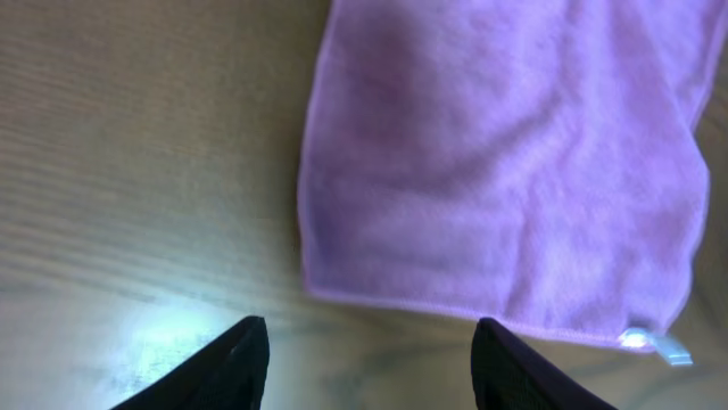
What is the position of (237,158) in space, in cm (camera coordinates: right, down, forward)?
(-7.0, -2.5, 19.8)

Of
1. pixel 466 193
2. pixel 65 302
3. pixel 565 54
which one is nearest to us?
pixel 65 302

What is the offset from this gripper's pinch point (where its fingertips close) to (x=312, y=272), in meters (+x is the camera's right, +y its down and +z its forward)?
(-0.028, 0.002, 0.101)

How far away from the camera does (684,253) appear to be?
0.839ft

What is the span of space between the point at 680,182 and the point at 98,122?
0.360 meters

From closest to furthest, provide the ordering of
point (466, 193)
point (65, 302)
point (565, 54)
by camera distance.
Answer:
point (65, 302), point (466, 193), point (565, 54)

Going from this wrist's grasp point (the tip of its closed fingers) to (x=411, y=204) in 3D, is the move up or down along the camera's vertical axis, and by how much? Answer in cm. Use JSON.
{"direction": "up", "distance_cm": 3.4}

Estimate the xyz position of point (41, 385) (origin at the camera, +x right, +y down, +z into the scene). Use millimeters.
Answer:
(-155, 85, 174)

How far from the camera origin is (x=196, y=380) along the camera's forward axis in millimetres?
61

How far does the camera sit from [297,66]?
0.206m

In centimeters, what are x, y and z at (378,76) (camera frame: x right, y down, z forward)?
(0.6, -7.6, 21.7)

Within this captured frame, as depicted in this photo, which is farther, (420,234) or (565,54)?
(565,54)

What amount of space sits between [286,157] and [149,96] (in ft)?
0.246

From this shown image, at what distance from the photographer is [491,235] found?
230 mm

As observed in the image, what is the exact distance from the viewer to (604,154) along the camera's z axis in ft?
0.842

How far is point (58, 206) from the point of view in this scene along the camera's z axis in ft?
0.581

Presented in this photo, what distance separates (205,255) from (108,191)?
0.184 feet

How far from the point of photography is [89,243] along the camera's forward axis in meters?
0.180

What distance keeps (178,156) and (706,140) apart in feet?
1.226

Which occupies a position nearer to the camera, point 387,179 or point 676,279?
point 387,179

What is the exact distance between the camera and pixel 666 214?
0.257 m

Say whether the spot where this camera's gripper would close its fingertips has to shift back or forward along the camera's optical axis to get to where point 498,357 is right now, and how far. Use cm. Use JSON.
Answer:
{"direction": "back", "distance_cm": 2.0}

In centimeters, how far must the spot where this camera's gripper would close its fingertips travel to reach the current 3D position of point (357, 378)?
13.4

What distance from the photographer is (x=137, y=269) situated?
0.606 feet

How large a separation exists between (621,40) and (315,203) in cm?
24.8

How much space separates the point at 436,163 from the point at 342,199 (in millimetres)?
63
